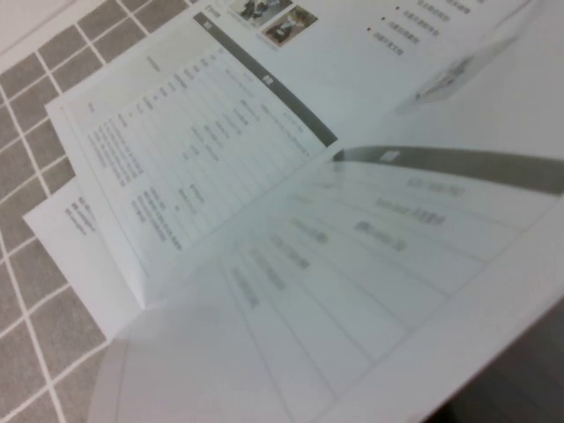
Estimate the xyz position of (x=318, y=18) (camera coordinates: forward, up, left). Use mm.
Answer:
(323, 123, -23)

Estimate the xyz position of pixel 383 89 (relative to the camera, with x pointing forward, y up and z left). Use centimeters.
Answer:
(27.4, 6.8, -5.3)

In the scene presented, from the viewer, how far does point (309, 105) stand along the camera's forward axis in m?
0.287

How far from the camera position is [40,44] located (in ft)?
1.450

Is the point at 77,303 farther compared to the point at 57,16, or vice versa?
the point at 57,16

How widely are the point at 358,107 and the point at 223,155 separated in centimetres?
7.6

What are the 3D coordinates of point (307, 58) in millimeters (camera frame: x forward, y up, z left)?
(306, 94, -16)

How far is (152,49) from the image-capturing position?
382 millimetres

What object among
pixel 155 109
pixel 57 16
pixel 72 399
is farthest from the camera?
pixel 57 16

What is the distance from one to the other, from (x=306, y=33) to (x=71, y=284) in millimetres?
197

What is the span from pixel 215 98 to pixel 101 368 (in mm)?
165

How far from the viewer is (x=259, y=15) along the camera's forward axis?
0.354m

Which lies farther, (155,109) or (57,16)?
(57,16)

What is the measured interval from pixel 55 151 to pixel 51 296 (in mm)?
113

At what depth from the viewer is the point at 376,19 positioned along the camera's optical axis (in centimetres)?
30.2

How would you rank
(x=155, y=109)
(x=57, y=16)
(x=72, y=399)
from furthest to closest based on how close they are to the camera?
(x=57, y=16)
(x=155, y=109)
(x=72, y=399)

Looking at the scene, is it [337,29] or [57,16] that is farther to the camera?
[57,16]

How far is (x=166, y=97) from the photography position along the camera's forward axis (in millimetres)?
341

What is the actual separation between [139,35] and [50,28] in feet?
0.344

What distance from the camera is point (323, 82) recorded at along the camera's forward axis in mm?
291

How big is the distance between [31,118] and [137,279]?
0.190 metres

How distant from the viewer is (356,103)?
0.903ft

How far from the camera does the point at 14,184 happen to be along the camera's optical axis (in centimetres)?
35.8
